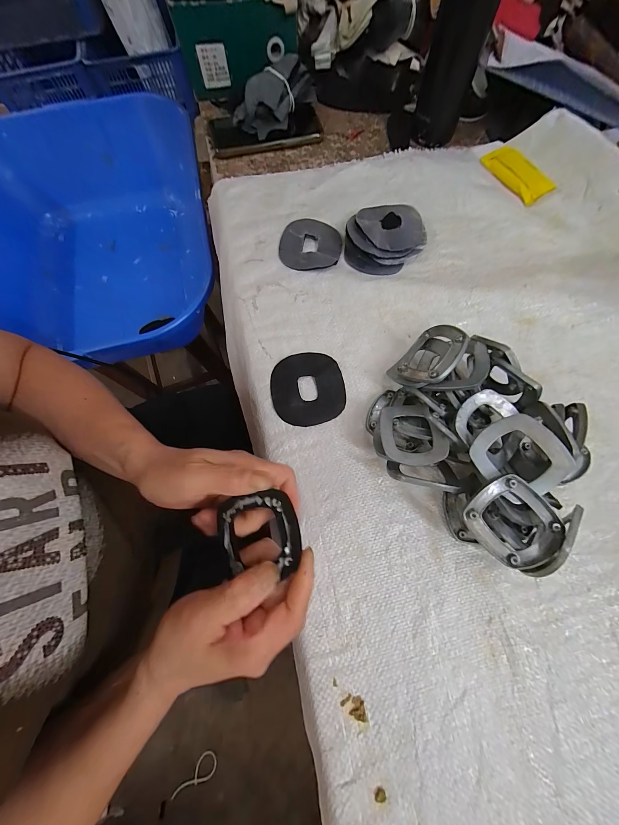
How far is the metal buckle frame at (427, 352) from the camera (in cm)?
28.1
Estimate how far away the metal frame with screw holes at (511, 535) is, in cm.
21.7
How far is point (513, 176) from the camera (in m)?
0.394
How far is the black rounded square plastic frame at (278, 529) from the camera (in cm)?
20.2
